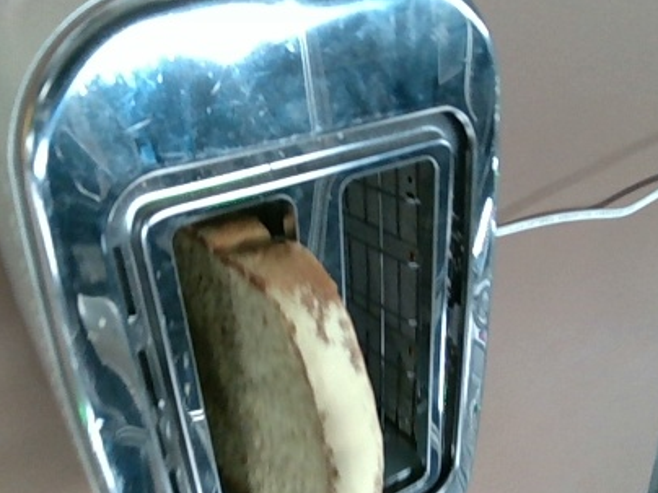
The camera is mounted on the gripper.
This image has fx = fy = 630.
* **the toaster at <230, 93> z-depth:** 6.1 in
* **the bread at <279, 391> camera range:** 6.8 in
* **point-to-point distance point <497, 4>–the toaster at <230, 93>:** 13.0 in
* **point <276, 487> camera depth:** 7.6 in
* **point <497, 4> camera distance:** 17.0 in
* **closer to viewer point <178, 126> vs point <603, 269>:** Point <178, 126>
